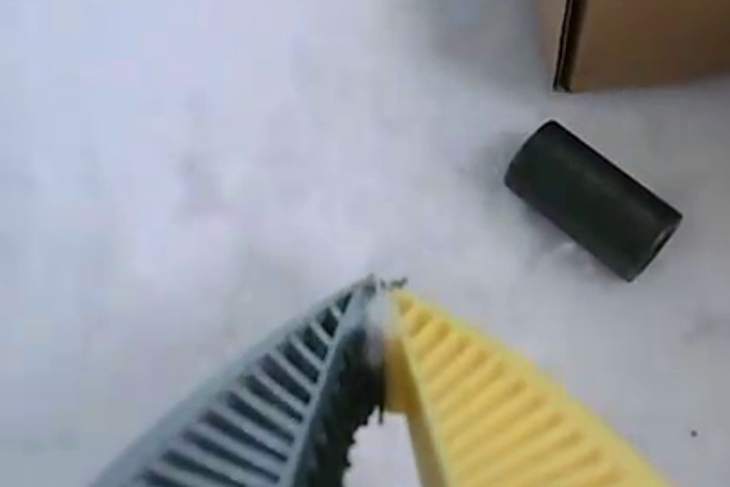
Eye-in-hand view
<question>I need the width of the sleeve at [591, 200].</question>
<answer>1.8 centimeters</answer>
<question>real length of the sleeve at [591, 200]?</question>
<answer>3.7 centimeters</answer>
